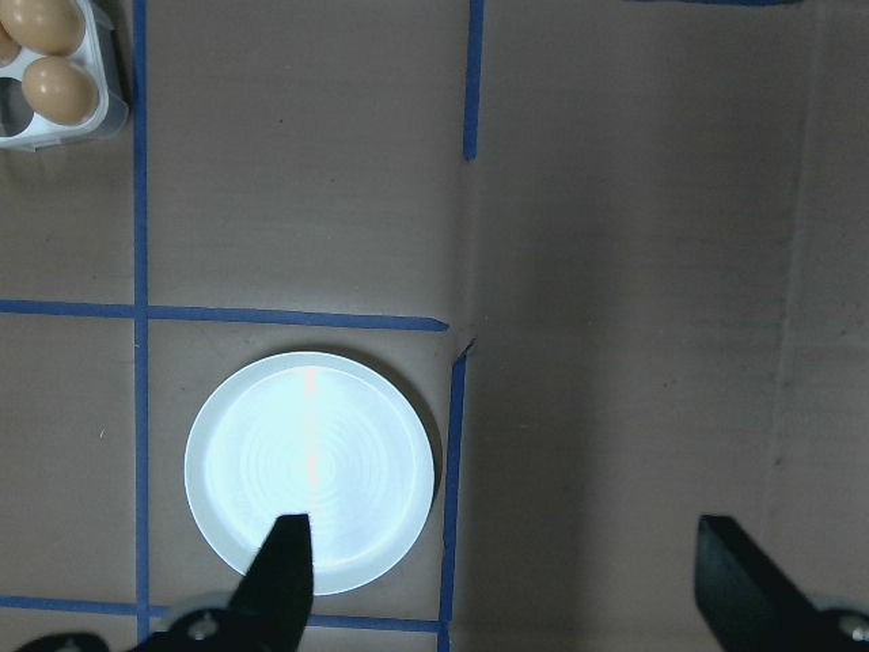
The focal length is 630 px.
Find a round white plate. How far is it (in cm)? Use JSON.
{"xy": [311, 472], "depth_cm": 47.4}
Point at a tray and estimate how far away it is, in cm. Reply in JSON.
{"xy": [53, 131], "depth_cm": 42.4}
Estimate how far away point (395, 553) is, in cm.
47.2
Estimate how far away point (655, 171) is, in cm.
44.7
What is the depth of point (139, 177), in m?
0.457
